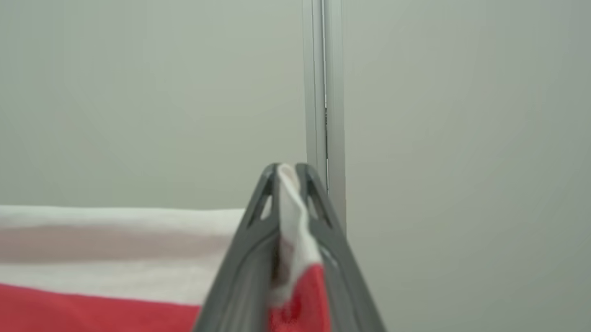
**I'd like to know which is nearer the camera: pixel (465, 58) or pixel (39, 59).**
pixel (465, 58)

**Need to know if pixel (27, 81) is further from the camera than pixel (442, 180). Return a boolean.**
true

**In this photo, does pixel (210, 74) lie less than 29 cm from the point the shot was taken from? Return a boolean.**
false

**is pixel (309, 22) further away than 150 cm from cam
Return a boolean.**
false

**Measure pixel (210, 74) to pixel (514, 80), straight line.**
about 55.7 cm

